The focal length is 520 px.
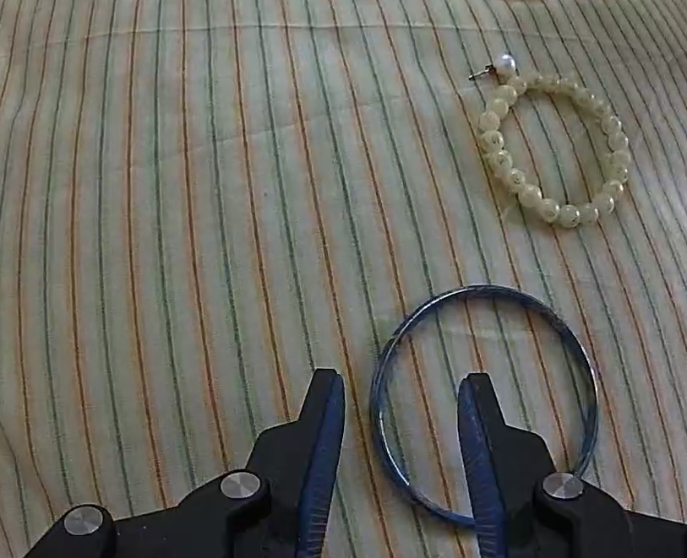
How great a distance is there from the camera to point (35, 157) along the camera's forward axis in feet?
0.471

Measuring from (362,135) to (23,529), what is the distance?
0.157 metres

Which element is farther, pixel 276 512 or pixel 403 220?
pixel 403 220

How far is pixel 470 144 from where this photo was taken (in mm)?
163

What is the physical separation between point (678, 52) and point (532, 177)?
4.88 inches

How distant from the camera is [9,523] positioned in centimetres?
11.2

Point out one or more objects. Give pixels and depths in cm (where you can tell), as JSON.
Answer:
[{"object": "blue bangle", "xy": [487, 291]}, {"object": "bead bracelet", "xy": [554, 153]}, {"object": "pearl earring", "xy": [504, 63], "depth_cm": 17.0}]

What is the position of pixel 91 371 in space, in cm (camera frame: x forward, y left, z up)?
(12.9, 6.9, -2.5)

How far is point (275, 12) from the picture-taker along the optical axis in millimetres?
171

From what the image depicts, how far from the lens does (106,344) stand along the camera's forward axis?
132 millimetres

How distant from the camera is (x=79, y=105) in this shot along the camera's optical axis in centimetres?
15.1

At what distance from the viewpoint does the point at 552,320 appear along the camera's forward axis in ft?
0.484

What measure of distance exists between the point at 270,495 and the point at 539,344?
0.100 metres

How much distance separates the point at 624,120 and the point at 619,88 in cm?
1.7

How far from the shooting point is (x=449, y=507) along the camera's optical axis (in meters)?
0.129

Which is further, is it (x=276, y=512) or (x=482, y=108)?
(x=482, y=108)

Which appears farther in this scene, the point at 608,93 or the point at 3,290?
the point at 608,93

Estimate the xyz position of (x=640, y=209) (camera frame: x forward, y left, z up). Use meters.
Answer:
(0.163, -0.106, 0.024)
